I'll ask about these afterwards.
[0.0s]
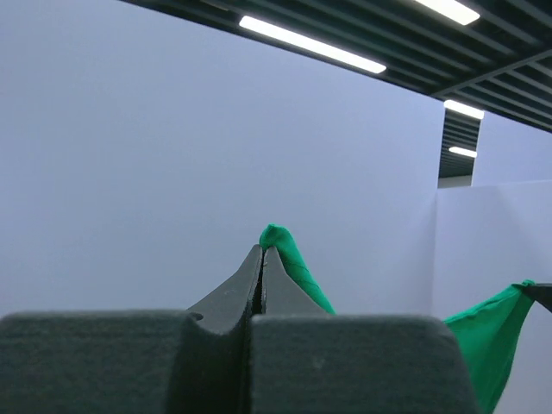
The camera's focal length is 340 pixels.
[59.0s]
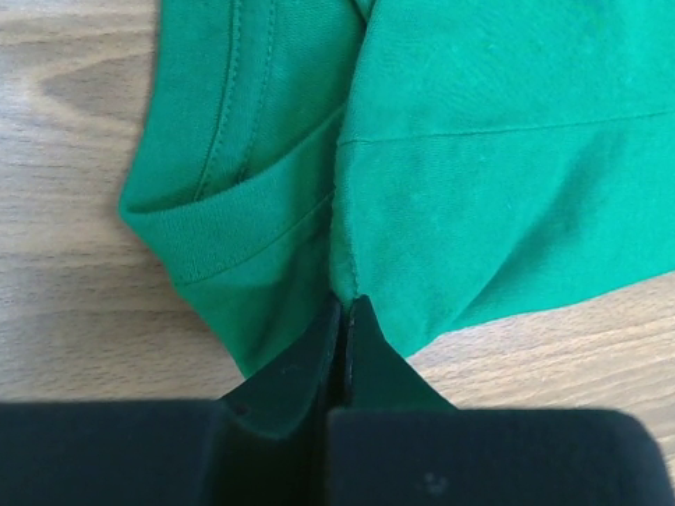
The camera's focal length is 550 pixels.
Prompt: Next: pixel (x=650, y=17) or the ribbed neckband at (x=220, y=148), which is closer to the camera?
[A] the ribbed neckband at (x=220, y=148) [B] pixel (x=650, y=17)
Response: [A] the ribbed neckband at (x=220, y=148)

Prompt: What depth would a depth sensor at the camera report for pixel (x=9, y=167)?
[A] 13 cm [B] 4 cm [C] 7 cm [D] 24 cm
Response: [A] 13 cm

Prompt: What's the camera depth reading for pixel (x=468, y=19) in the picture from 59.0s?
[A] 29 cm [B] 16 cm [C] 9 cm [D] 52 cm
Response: [B] 16 cm

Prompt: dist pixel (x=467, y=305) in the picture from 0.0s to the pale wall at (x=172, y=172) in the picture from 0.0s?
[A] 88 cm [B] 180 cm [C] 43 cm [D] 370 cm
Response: [A] 88 cm

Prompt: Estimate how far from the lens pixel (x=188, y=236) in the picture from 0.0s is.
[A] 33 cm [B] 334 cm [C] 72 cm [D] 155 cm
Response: [C] 72 cm

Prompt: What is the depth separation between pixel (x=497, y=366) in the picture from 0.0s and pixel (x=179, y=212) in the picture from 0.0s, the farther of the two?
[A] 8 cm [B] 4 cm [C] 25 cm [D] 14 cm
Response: [C] 25 cm

